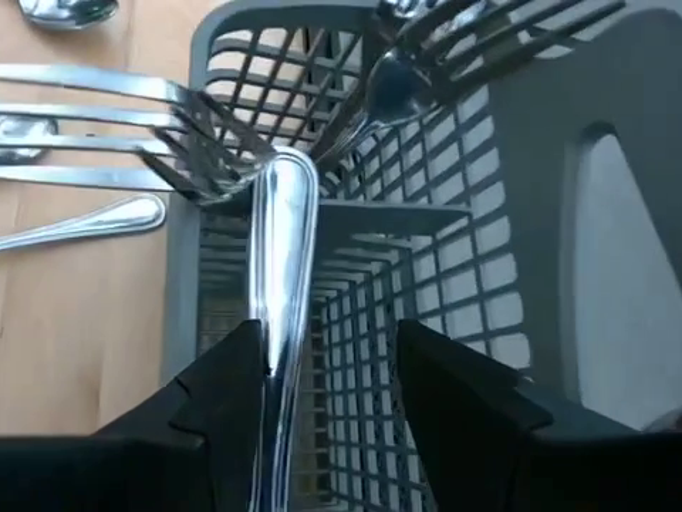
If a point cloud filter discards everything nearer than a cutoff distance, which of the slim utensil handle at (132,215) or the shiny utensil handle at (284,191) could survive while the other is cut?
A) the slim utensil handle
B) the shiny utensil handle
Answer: A
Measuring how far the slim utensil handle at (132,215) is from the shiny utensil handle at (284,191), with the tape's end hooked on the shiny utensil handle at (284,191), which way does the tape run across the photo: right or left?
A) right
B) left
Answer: B
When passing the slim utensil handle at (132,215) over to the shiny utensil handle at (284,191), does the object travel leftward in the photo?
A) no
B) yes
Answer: A
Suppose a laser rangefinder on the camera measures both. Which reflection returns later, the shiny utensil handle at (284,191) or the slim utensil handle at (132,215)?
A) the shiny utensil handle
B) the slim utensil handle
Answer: B
